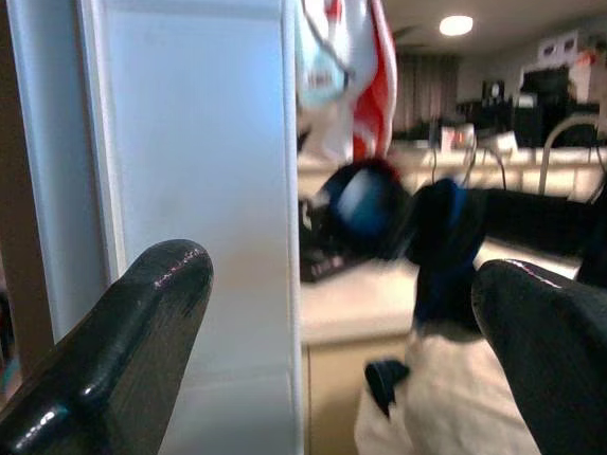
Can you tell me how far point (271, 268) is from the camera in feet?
1.126

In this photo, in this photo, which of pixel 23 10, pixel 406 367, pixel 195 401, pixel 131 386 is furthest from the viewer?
pixel 406 367

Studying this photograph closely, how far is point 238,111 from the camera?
0.321 metres

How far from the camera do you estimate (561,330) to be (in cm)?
7.2

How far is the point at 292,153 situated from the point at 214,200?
0.072 meters

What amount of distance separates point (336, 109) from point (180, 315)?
354 mm

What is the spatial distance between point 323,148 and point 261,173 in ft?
0.413

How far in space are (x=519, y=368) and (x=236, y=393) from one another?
0.996ft

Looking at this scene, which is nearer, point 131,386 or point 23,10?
point 131,386

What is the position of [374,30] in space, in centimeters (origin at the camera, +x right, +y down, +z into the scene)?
(6.5, -18.2, 39.4)

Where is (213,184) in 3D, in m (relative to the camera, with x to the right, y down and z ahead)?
(-0.067, -0.031, 0.320)

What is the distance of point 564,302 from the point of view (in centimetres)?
7.4

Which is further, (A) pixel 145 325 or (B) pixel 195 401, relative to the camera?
(B) pixel 195 401

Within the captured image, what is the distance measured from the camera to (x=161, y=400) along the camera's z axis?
73 millimetres

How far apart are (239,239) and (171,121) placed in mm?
100

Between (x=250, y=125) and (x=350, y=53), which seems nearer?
(x=250, y=125)

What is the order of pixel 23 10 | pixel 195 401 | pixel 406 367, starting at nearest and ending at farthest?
pixel 23 10, pixel 195 401, pixel 406 367

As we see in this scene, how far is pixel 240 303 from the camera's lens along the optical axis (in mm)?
339

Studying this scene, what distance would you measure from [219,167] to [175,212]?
0.046 m

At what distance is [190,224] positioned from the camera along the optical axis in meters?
0.318

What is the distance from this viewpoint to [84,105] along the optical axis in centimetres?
28.4

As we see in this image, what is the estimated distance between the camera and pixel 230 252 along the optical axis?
1.085ft

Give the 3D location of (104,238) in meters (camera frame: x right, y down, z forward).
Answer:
(-0.137, 0.008, 0.294)
